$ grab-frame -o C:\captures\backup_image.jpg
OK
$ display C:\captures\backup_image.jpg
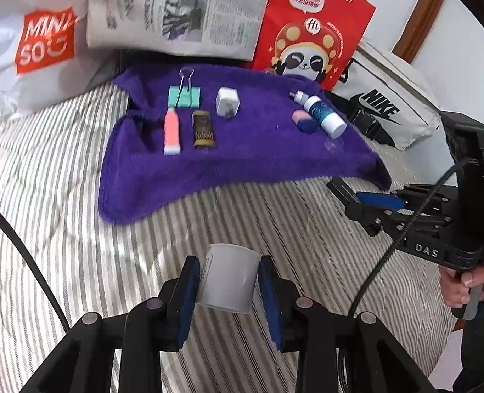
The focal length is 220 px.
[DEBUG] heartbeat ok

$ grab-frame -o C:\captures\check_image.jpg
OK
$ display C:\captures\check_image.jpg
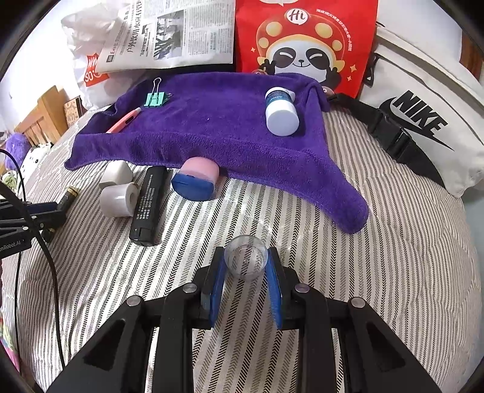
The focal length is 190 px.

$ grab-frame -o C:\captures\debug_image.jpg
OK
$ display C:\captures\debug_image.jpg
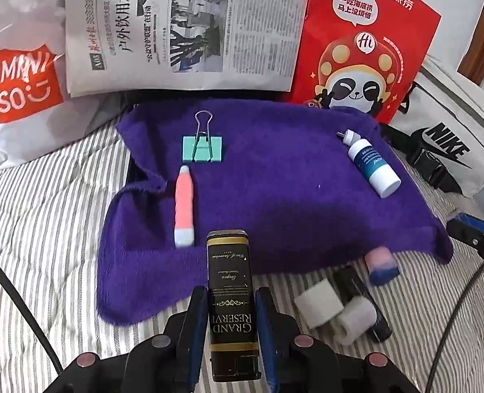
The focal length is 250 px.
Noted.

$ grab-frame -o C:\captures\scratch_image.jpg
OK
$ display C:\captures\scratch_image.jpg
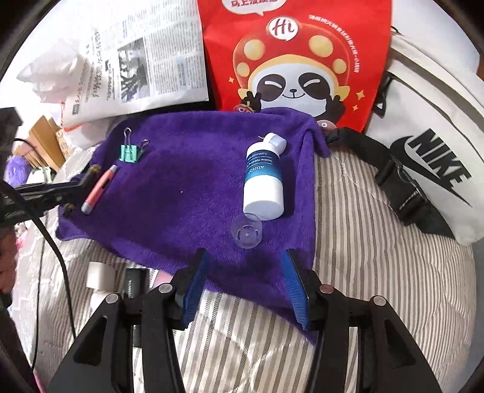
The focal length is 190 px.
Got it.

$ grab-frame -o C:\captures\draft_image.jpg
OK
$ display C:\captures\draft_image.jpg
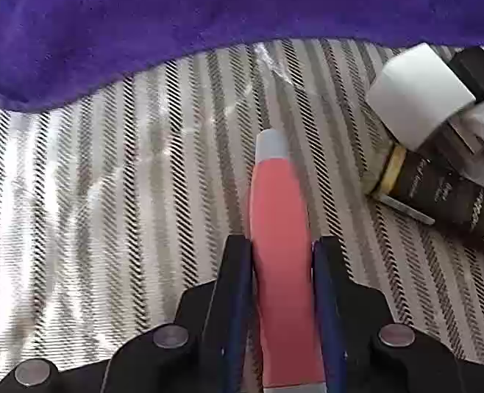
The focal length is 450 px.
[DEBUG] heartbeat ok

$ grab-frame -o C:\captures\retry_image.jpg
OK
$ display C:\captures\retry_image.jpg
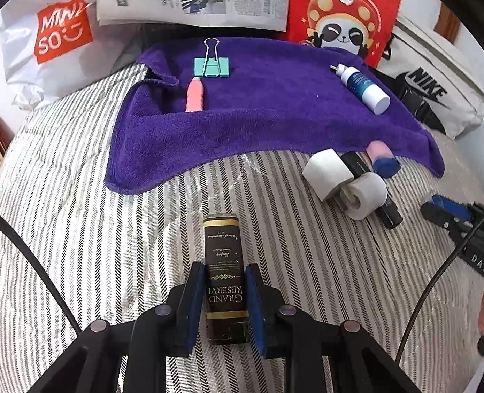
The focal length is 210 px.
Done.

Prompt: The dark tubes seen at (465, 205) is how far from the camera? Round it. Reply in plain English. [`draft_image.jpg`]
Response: Close to 14 cm.

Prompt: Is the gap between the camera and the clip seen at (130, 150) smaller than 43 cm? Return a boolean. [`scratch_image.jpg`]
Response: True

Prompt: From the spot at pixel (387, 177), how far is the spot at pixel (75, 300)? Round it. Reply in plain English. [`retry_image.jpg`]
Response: Roughly 29 cm.

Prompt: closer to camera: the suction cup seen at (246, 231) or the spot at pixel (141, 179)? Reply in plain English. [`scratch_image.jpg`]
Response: The suction cup seen at (246, 231).

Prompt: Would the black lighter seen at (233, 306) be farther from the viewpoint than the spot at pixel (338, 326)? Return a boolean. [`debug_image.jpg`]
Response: False

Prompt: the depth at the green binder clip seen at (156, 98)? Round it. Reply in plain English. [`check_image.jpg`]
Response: I'd say 25 cm.

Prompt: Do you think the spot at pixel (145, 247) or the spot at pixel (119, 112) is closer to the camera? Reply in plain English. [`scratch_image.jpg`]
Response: I'd say the spot at pixel (145, 247).

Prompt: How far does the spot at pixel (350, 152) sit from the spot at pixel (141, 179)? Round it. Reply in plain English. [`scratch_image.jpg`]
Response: Close to 29 cm.

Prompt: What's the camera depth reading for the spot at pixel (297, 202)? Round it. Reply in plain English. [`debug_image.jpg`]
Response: The spot at pixel (297, 202) sits about 25 cm away.

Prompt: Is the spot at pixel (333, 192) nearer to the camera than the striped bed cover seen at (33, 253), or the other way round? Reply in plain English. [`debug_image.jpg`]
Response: That's the striped bed cover seen at (33, 253).

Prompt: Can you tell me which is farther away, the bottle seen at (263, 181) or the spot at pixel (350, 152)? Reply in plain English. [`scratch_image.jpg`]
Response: The spot at pixel (350, 152) is the more distant one.

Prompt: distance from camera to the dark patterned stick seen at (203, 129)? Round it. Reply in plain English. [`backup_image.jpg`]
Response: The depth is 23 cm.

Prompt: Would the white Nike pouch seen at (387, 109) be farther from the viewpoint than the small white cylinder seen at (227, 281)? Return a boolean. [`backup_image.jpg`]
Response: True

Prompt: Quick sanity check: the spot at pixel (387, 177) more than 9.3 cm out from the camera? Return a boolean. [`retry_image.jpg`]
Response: True

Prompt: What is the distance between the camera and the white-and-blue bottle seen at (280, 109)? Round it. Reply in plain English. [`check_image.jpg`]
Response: I'd estimate 17 cm.

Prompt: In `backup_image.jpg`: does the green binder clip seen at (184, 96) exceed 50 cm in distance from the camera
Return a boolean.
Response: False

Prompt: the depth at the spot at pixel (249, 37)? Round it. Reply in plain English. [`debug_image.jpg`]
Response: The spot at pixel (249, 37) sits about 25 cm away.

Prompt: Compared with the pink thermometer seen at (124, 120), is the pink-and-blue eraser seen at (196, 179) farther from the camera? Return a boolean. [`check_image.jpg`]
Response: False

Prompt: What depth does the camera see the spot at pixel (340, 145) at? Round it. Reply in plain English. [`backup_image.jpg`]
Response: About 32 cm.

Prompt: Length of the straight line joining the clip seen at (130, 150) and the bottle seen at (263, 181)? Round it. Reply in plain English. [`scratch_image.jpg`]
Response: Just about 22 cm.

